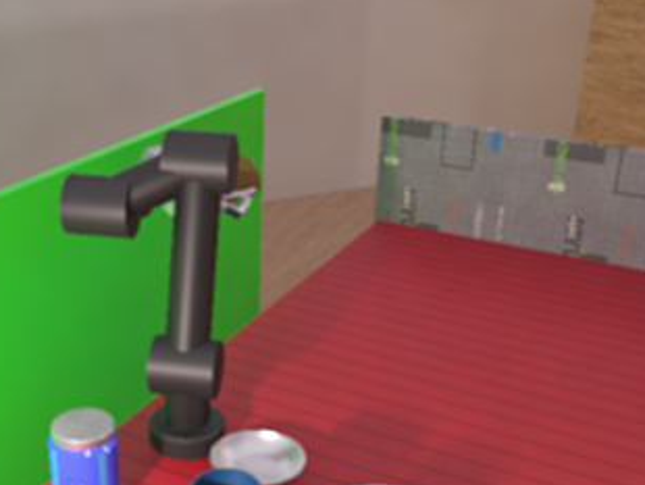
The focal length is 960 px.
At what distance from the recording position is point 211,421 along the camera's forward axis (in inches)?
51.40

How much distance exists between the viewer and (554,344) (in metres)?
1.659

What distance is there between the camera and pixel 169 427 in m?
1.285

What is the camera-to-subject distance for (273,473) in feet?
4.110

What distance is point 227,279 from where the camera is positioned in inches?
88.58

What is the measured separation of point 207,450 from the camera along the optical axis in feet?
4.188

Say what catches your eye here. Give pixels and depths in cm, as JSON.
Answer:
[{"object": "jar", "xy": [86, 465], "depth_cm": 110.0}, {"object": "bowl", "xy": [261, 456], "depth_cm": 128.7}]

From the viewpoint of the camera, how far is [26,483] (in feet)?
5.478
